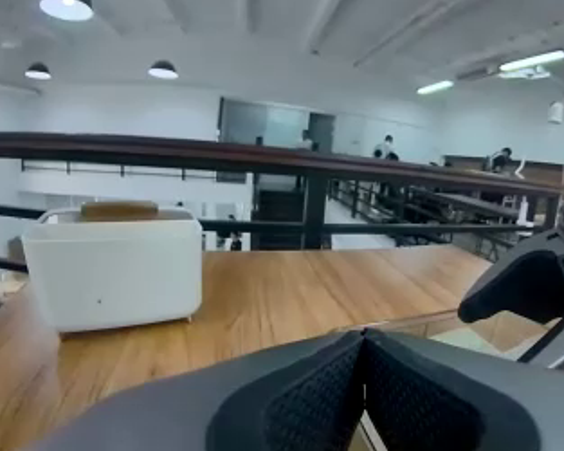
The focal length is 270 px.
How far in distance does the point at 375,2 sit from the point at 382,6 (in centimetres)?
16.5

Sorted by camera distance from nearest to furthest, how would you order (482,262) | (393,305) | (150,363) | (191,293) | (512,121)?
(150,363) → (191,293) → (393,305) → (482,262) → (512,121)

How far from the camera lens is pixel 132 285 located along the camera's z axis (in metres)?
0.347

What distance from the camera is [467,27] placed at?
3.230 meters

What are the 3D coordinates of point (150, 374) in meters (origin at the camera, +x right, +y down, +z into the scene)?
(-0.159, 0.173, 0.307)

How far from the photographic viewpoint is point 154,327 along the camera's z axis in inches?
15.39

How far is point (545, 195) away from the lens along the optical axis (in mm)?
1051

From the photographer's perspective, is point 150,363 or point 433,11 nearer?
point 150,363

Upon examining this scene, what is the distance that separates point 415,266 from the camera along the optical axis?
63.6cm

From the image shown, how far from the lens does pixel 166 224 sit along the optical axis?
35.6cm

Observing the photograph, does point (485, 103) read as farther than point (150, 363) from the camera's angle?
Yes

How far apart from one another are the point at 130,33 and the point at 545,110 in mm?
9209

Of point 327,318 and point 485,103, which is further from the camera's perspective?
point 485,103

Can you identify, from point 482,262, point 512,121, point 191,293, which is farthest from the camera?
point 512,121

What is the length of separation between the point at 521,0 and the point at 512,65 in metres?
1.263

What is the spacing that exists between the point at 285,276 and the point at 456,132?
22.998ft

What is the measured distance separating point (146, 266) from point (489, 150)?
676.5cm

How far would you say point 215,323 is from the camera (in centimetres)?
41.4

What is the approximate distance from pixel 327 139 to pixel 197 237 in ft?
20.448

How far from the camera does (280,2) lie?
14.251 ft

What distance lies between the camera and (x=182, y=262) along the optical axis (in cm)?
37.3

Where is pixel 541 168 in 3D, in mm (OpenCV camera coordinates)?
(5032, -1037, 3758)

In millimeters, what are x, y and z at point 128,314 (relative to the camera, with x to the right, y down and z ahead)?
(-201, 116, 350)
